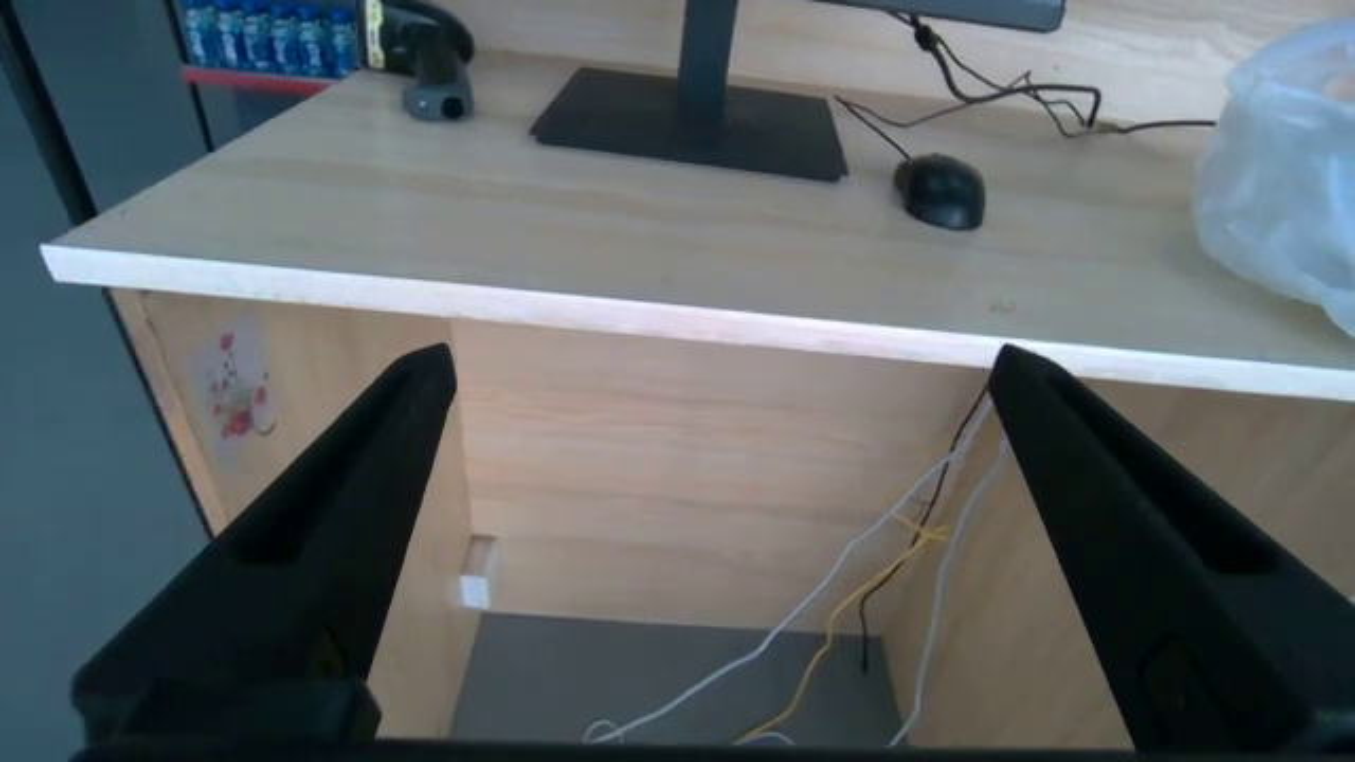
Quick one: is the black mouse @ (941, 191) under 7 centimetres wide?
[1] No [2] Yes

[2]

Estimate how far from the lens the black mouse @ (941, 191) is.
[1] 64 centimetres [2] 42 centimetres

[2]

